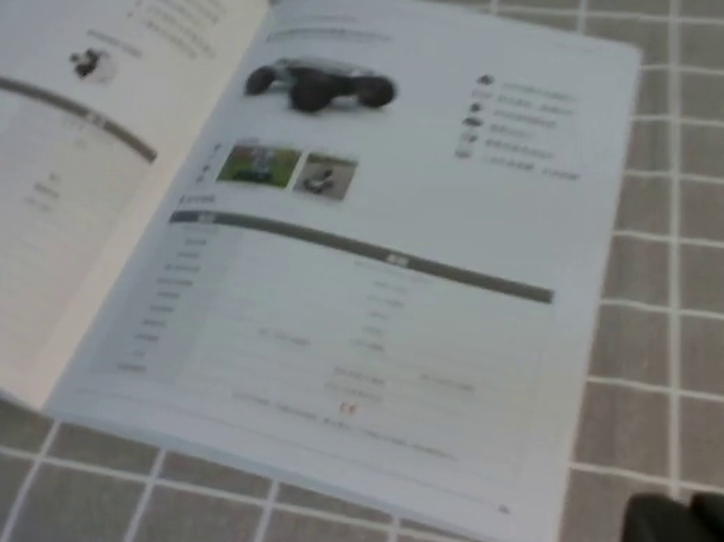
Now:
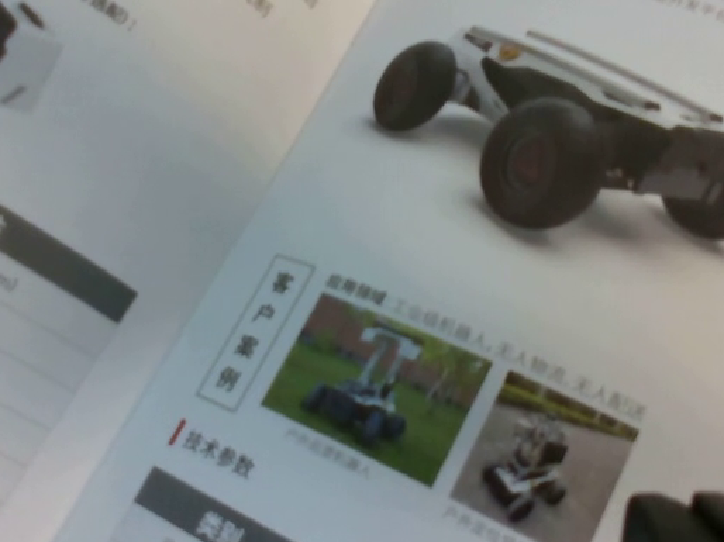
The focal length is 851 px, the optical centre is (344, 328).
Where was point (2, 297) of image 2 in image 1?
[107, 148]
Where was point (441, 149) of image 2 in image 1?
[273, 95]
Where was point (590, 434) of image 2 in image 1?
[340, 165]
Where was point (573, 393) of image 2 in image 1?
[333, 155]
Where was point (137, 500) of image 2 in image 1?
[170, 218]
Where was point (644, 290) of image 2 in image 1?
[354, 124]
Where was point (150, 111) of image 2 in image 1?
[154, 89]
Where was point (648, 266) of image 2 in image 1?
[355, 117]
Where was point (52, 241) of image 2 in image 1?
[123, 131]
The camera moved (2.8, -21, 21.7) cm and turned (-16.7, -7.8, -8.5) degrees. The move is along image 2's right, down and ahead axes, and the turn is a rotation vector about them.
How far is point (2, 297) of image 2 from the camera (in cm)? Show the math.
Match in image 1: (107, 148)
Lens distortion: small
With the camera's turn undone = (107, 148) rotated by (16.7, 7.8, 8.5) degrees = (259, -156)
Parallax in y = -156 − 297 = -453 px
Pixels from centre = -156 − 328 = -484 px
Depth = (focal length × move down − pixels from centre × move ahead) ÷ parallax = (851 × (-21) − (-484) × 21.7) ÷ (-453) = (-17871 − (-10502.8)) ÷ (-453) = -7368.2 ÷ (-453) = 16.3 cm
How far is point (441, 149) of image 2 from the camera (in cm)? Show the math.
Match in image 1: (273, 95)
Lens distortion: small
With the camera's turn undone = (273, 95) rotated by (16.7, 7.8, 8.5) degrees = (448, -204)
Parallax in y = -204 − 149 = -353 px
Pixels from centre = -204 − 328 = -532 px
Depth = (focal length × move down − pixels from centre × move ahead) ÷ parallax = (851 × (-21) − (-532) × 21.7) ÷ (-353) = (-17871 − (-11544.4)) ÷ (-353) = -6326.6 ÷ (-353) = 17.9 cm
